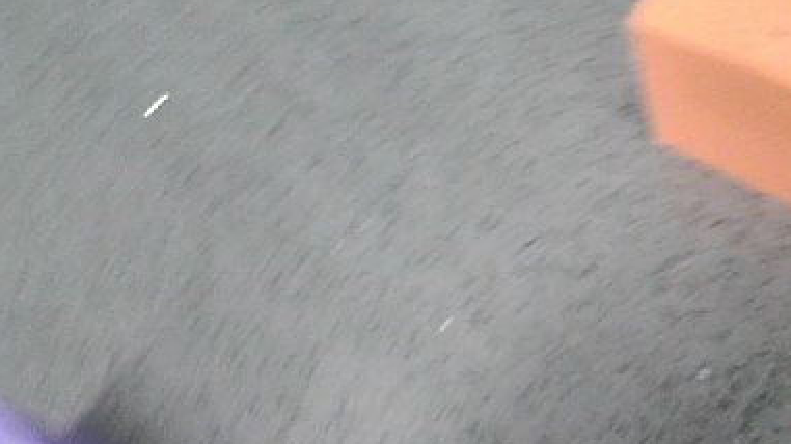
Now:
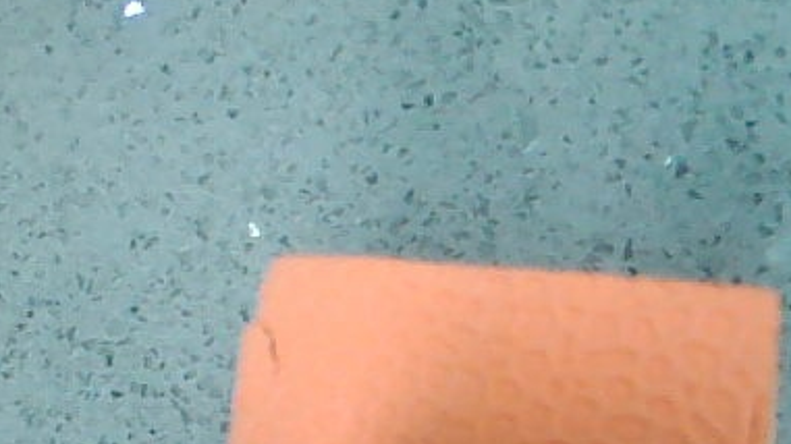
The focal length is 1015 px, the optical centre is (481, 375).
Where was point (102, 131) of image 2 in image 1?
out of view
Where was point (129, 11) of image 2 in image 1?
out of view
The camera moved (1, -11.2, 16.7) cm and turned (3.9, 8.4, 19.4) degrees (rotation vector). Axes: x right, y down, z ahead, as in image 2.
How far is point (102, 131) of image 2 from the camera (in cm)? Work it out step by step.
Same point in image 1: out of view, so can't triangulate
Estimated depth ≈ 21.7 cm
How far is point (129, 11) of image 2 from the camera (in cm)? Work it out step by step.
Same point in image 1: out of view, so can't triangulate
Estimated depth ≈ 22.4 cm
